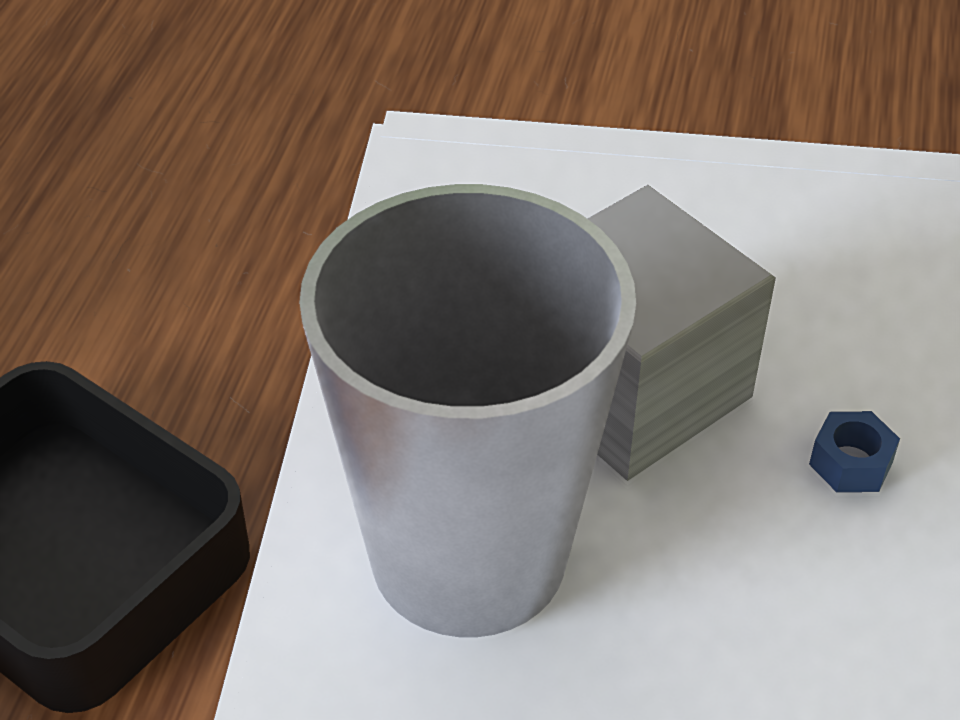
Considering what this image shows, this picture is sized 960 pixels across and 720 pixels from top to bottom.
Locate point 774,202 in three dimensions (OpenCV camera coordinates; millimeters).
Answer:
(91, -49, 481)

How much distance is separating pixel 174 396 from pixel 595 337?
2.155 feet

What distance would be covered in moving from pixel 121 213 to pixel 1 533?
281mm

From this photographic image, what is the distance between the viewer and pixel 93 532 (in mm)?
887

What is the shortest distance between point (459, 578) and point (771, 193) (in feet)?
0.638

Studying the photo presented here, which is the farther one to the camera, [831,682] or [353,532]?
[353,532]

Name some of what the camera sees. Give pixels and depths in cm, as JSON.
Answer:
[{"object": "bin", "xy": [102, 537], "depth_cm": 88.4}]

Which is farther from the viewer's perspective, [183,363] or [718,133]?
[718,133]

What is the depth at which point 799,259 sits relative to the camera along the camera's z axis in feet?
1.520

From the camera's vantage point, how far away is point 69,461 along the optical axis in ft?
3.028

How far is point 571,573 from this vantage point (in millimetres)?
384

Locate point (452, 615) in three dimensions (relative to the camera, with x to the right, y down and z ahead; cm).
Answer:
(-0.6, 6.0, 36.3)

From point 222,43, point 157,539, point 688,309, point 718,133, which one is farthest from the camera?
point 222,43

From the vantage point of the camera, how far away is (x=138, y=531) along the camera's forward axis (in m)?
0.887

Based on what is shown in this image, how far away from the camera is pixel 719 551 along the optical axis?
38.9 cm

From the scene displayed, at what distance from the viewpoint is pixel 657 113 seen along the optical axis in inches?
45.71

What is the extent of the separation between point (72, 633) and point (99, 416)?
134mm

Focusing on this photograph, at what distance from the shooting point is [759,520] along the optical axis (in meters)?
0.396
